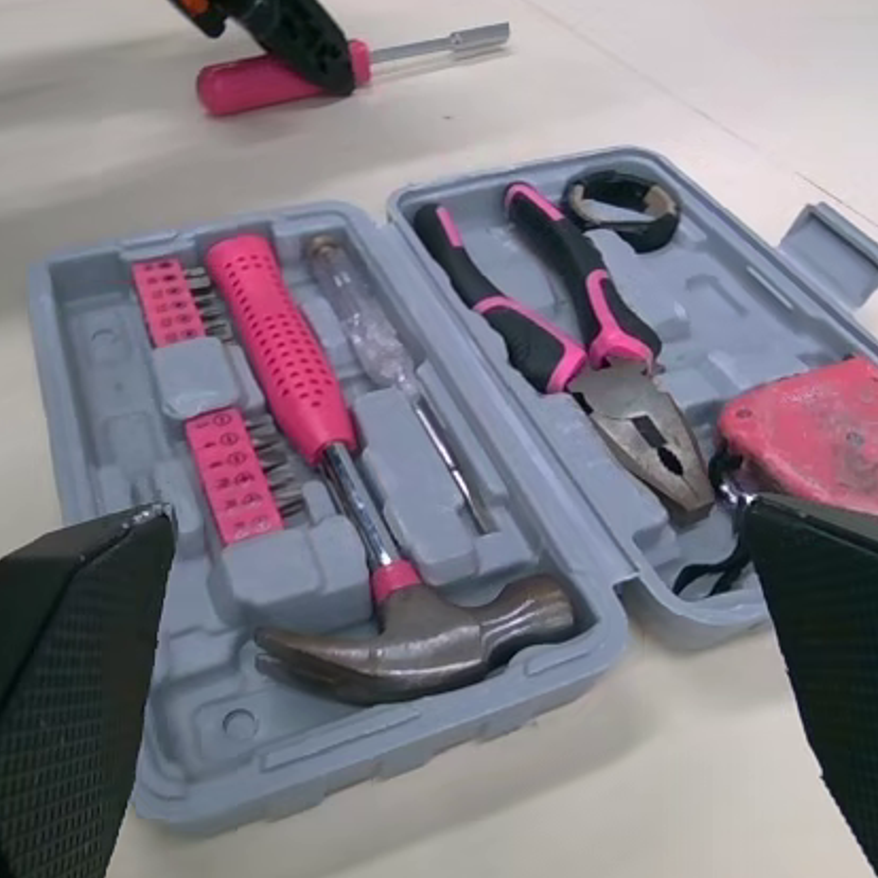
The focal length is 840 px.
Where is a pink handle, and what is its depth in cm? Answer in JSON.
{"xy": [295, 376], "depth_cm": 24.9}
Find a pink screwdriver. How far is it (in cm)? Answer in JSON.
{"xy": [253, 83], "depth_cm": 37.9}
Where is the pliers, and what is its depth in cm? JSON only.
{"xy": [607, 372], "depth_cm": 25.7}
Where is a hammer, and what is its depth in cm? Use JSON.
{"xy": [437, 645], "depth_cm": 19.5}
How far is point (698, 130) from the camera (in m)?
0.401
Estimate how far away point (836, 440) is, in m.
0.233
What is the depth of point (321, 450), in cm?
23.7
